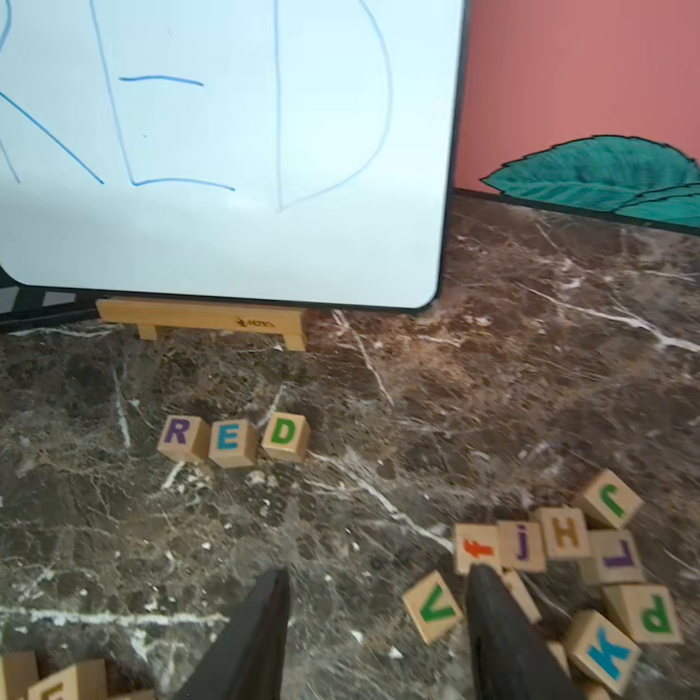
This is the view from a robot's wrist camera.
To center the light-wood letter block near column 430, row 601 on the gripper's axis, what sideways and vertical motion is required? To line the gripper up with the light-wood letter block near column 430, row 601 in its own frame, it should move 37 mm to the right and 163 mm down.
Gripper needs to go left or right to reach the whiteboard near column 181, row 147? Left!
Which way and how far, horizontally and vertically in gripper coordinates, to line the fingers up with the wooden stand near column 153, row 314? The in-plane displacement from the gripper axis to the wooden stand near column 153, row 314 amounts to 201 mm to the left and 37 mm down.
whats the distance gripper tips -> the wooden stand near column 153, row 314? My estimate: 339 mm.
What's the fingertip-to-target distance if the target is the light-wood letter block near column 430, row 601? Around 197 mm to the light-wood letter block near column 430, row 601.
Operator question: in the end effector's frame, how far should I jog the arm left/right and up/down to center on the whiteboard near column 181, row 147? Aligning the claw with the whiteboard near column 181, row 147 in the gripper frame takes 148 mm to the left and 89 mm up.
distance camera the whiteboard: I'd estimate 297 mm.
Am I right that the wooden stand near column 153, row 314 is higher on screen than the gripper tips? Yes.
